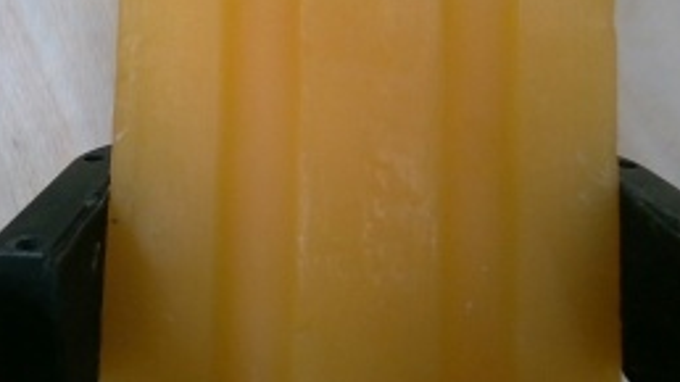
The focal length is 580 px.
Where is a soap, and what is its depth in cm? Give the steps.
Pixel: (359, 299)
Edges: (114, 165), (615, 165)
Size in pixels = 615 - 114 = 501 px
Actual size ≈ 6.6 cm
Distance from the camera = focal length · actual size / size in pixels = 580 · 6.6 / 501 = 7.6 cm
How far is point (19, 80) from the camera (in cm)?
12.5
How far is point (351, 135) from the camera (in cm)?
7.3
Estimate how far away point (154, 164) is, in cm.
7.4
